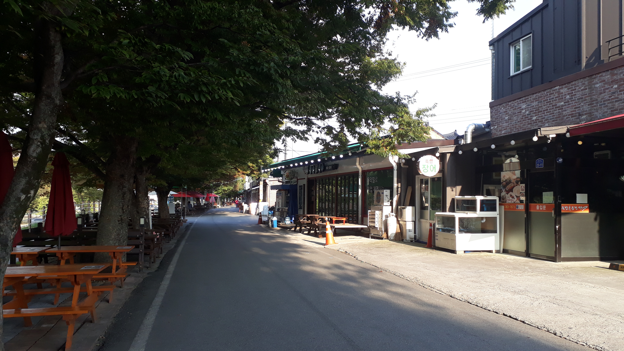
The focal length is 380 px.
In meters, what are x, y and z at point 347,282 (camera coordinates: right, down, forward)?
(0.74, 2.24, 8.02)

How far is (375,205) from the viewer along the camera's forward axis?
17875mm

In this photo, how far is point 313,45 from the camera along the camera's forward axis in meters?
9.25

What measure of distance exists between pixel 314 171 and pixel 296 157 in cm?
938

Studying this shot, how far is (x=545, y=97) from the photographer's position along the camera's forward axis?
41.1ft

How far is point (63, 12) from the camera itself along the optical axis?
14.6 ft

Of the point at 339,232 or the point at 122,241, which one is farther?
the point at 339,232

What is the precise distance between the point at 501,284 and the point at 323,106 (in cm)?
569

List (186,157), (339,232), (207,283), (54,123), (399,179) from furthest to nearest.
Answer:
(339,232)
(399,179)
(186,157)
(207,283)
(54,123)

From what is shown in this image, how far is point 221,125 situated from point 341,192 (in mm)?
15312

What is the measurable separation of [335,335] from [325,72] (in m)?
6.86

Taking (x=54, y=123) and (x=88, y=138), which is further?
(x=88, y=138)

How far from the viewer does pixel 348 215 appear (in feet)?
69.5

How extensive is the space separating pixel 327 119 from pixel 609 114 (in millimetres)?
7895

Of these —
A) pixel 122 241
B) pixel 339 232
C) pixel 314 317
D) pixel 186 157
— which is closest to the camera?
pixel 314 317

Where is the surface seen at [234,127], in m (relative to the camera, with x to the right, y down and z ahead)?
(-1.52, -0.94, 7.51)

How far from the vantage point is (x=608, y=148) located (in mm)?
10594

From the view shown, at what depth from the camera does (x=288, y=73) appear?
6.54 metres

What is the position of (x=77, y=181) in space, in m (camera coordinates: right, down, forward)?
(-11.85, 0.29, 19.41)

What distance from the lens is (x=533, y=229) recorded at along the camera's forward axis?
10.9 metres

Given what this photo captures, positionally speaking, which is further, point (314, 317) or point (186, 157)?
point (186, 157)

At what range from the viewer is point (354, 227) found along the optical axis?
1720 centimetres

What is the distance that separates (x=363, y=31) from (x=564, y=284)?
7.71 m
